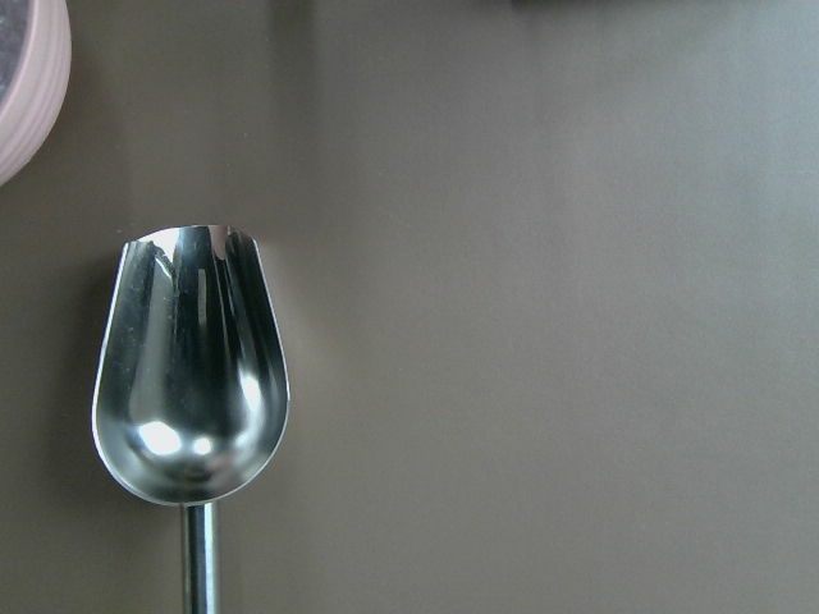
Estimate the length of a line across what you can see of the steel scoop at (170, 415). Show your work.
True span ≈ 9.7 cm
Endpoints: (92, 405), (282, 430)
Span in the image = √((282 - 92)² + (430 - 405)²) = 192 px
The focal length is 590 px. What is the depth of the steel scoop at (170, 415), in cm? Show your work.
Distance = focal length · true span / span in the image = 590 · 9.7 / 192 = 29.8 cm
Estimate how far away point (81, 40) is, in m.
0.337
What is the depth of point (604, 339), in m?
0.361
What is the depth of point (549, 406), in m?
0.359
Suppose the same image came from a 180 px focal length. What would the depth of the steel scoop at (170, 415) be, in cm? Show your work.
Distance = focal length · true span / span in the image = 180 · 9.7 / 192 = 9.1 cm
